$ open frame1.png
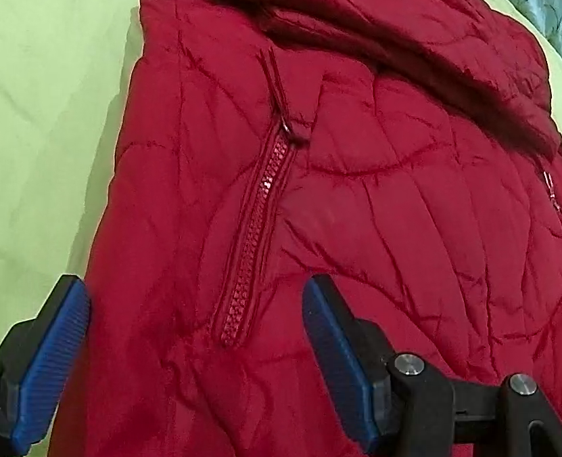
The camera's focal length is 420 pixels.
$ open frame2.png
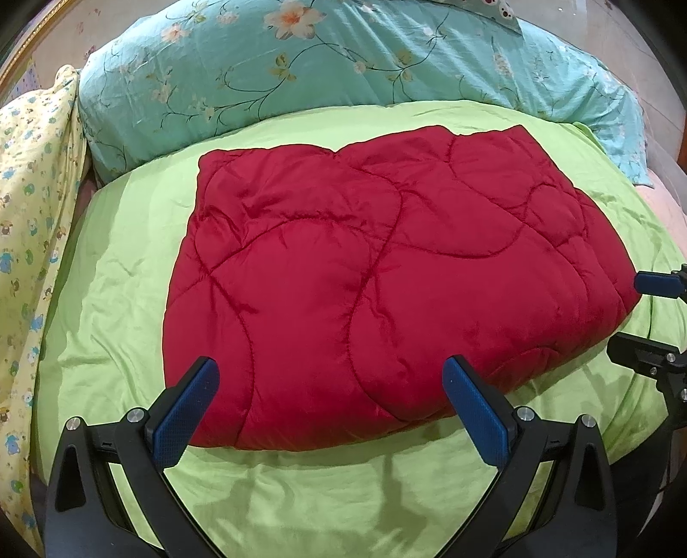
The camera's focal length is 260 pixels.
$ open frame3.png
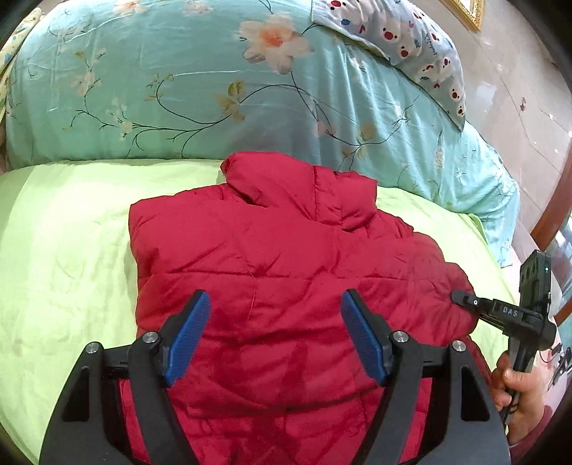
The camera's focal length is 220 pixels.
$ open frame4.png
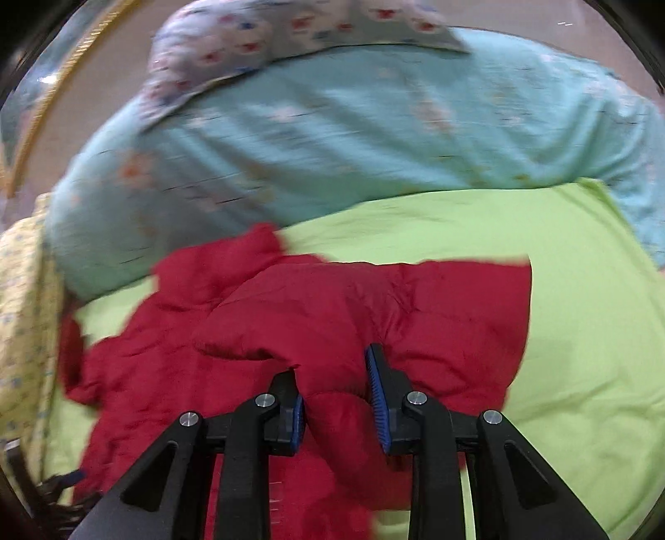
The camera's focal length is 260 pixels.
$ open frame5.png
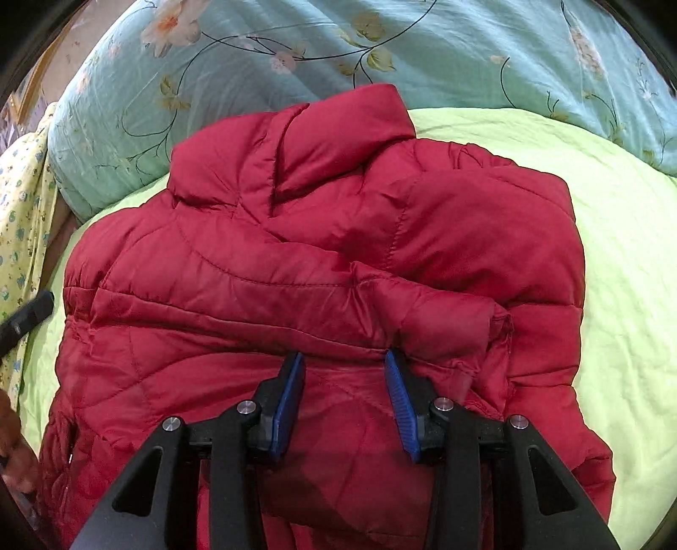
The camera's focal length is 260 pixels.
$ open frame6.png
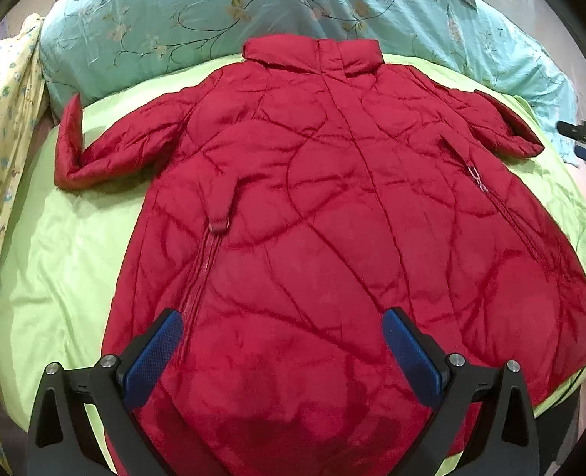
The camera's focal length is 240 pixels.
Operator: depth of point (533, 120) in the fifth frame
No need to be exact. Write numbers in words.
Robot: One hundred ninety-four millimetres
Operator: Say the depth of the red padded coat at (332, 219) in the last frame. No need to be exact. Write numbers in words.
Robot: Two hundred millimetres
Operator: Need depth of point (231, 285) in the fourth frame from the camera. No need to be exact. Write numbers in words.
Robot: Three hundred fifty-five millimetres
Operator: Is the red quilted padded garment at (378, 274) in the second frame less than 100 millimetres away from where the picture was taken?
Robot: No
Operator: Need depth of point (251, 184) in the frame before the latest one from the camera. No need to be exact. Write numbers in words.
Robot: One hundred ninety-five millimetres
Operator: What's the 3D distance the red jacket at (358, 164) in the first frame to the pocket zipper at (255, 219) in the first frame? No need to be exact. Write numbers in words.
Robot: Seventy-seven millimetres
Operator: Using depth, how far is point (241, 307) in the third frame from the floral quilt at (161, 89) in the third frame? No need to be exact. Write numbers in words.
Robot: Three hundred eighteen millimetres
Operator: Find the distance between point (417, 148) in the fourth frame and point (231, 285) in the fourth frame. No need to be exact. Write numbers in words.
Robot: Three hundred sixty-seven millimetres
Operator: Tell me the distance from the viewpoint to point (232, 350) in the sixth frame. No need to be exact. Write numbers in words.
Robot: One hundred forty-six millimetres
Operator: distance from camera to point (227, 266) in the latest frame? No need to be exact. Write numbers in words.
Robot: One hundred eighty-one millimetres
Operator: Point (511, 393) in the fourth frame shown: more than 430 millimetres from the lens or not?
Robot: No
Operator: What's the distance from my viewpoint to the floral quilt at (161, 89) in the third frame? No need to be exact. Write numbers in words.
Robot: Two hundred forty-five millimetres
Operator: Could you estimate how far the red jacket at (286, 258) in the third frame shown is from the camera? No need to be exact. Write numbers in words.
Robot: One hundred eighty-seven millimetres
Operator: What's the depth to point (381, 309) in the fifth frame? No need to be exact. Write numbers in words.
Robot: One hundred six millimetres
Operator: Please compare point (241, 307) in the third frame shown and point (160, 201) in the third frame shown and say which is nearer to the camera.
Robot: Point (241, 307) in the third frame shown
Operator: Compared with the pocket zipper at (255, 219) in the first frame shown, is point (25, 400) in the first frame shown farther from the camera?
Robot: No
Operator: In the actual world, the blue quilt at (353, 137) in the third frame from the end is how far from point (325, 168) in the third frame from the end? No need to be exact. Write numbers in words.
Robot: Sixty-eight millimetres
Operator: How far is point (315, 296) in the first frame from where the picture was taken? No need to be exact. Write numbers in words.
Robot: One hundred nine millimetres
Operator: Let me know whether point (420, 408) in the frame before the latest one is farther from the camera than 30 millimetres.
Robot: Yes
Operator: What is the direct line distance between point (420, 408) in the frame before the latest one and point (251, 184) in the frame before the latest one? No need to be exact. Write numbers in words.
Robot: Two hundred one millimetres
